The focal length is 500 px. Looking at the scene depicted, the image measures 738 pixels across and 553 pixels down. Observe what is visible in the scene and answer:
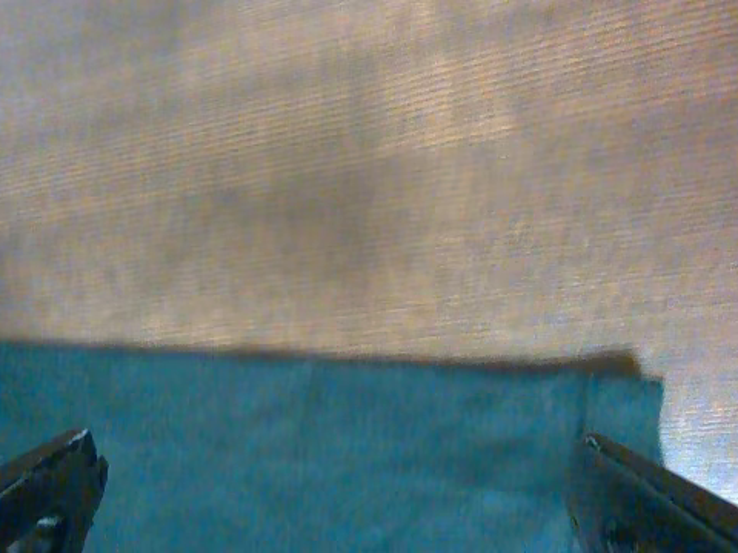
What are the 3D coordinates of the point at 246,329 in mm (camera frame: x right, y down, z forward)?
(-48, 21, 194)

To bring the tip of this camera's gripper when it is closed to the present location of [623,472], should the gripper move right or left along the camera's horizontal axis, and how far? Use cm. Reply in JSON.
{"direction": "right", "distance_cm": 4.7}

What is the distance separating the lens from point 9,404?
202 millimetres

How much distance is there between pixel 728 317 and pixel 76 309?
0.246 meters

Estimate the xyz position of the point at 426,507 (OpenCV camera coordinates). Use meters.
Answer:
(0.020, 0.083, 0.181)

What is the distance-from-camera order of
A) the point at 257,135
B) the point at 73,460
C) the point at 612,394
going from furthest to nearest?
1. the point at 257,135
2. the point at 612,394
3. the point at 73,460

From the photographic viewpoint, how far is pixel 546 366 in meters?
0.182

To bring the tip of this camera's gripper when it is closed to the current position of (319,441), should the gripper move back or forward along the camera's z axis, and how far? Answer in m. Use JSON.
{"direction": "forward", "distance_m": 0.093}

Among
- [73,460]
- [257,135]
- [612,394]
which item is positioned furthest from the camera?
[257,135]

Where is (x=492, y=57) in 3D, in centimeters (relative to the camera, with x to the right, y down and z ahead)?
(4.7, -8.3, 19.2)

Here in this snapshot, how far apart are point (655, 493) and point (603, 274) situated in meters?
0.121

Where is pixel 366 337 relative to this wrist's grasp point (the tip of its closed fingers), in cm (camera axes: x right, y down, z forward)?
(0.6, -1.2, 9.4)

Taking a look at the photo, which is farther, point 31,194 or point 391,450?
point 31,194

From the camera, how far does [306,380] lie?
0.190m

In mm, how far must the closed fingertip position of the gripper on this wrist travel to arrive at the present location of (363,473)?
98

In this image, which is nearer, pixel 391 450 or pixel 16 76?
pixel 391 450

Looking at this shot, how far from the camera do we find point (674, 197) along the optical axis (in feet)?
0.596

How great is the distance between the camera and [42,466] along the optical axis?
0.073 meters

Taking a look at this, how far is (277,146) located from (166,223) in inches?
2.19

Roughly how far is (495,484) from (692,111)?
5.89 inches

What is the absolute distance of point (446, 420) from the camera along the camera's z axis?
18.3cm

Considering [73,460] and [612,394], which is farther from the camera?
[612,394]

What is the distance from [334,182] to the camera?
19.5 centimetres

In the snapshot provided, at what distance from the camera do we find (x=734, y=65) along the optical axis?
0.183 m

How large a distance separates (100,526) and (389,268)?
0.515 feet

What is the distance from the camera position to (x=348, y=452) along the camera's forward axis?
0.610 feet

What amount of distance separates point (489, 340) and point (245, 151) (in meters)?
0.120
